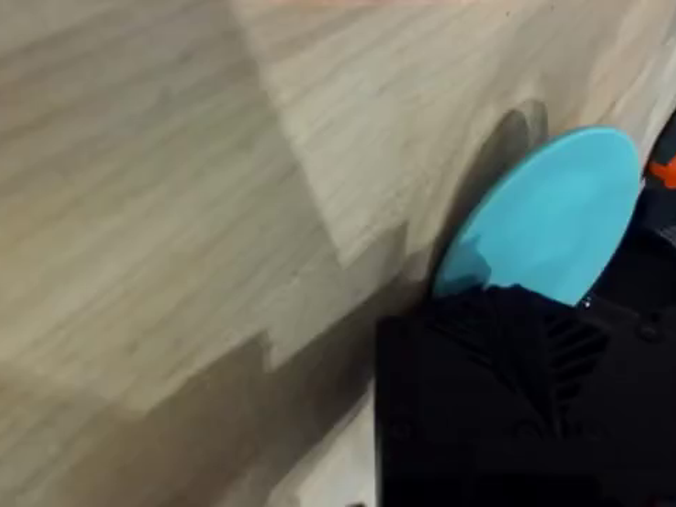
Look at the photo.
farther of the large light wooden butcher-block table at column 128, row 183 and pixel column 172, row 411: pixel column 172, row 411
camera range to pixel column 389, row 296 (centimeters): 16.0
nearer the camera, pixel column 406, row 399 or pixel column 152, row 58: pixel column 152, row 58
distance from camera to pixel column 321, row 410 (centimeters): 15.3
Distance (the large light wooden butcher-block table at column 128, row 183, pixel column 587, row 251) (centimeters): 19.3
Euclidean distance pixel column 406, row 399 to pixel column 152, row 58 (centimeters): 10.1
